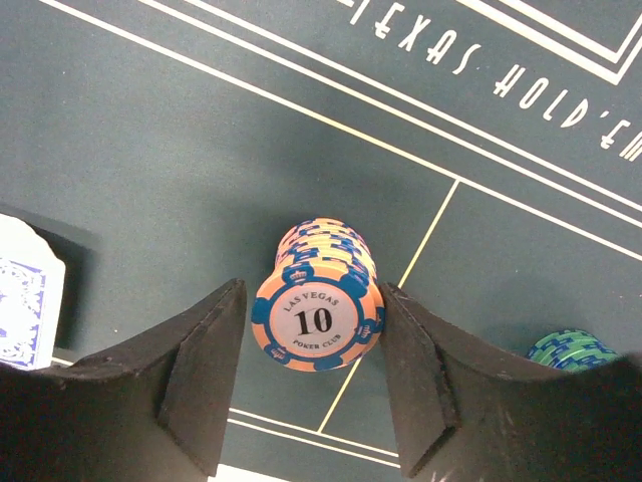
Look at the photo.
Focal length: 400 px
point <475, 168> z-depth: 16.1 cm
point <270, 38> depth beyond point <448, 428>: 7.1 cm
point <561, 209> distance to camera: 16.9 cm
